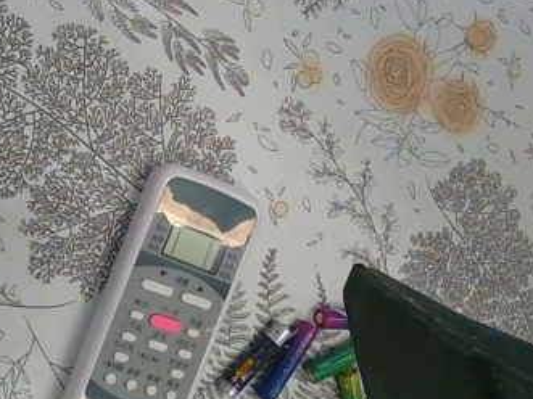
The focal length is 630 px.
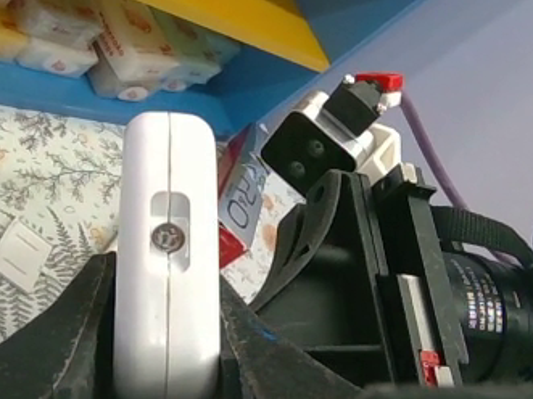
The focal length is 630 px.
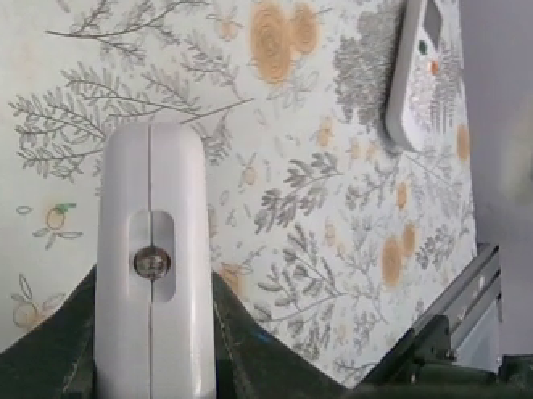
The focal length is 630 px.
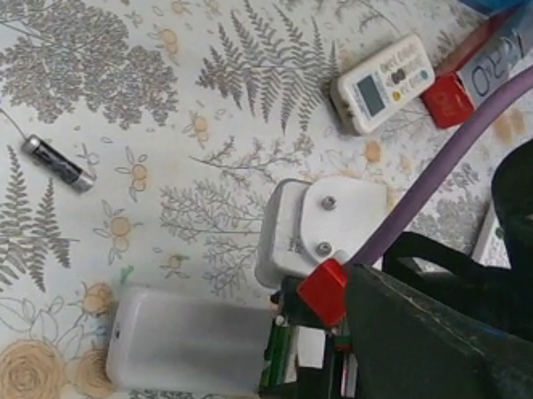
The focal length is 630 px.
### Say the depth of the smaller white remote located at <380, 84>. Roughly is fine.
The smaller white remote located at <380, 84> sits 522 mm from the camera.

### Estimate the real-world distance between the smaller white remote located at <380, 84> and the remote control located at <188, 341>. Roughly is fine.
Measured in 3D, the distance from the smaller white remote located at <380, 84> to the remote control located at <188, 341> is 274 mm.

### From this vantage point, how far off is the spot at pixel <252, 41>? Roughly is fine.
From the lens, the spot at pixel <252, 41> is about 460 mm away.

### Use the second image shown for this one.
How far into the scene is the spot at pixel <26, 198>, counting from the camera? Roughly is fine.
From where the picture was taken, the spot at pixel <26, 198> is about 431 mm away.

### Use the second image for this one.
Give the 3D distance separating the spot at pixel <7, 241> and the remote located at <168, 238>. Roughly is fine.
The estimated distance from the remote located at <168, 238> to the spot at pixel <7, 241> is 331 mm.

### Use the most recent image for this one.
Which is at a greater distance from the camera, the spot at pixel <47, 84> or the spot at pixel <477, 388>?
Ranking the spot at pixel <47, 84> and the spot at pixel <477, 388> by depth, the farther comes out as the spot at pixel <47, 84>.

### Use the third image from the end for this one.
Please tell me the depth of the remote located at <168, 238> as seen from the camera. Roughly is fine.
Seen from the camera, the remote located at <168, 238> lies at a depth of 100 mm.

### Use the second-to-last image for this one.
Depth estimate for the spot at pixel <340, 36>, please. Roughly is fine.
The distance from the camera to the spot at pixel <340, 36> comes out to 431 mm.

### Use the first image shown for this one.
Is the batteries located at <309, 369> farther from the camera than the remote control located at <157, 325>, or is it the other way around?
Between the batteries located at <309, 369> and the remote control located at <157, 325>, the more distant from the lens is the batteries.

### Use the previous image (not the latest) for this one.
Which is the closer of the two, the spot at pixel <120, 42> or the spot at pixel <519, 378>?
Of the spot at pixel <519, 378> and the spot at pixel <120, 42>, the one nearer the lens is the spot at pixel <120, 42>.

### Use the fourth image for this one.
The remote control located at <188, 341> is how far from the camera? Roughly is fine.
The photo places the remote control located at <188, 341> at a depth of 355 mm.

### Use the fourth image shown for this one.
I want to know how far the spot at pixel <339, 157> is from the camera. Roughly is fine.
The depth of the spot at pixel <339, 157> is 507 mm.

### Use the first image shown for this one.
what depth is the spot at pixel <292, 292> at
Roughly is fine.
Measured from the camera, the spot at pixel <292, 292> is 313 mm away.

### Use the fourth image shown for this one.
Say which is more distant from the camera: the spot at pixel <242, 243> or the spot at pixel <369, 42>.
From the camera's viewpoint, the farther of the spot at pixel <242, 243> and the spot at pixel <369, 42> is the spot at pixel <369, 42>.

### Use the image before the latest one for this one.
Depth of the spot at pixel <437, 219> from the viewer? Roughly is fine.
Looking through the camera, the spot at pixel <437, 219> is about 598 mm away.

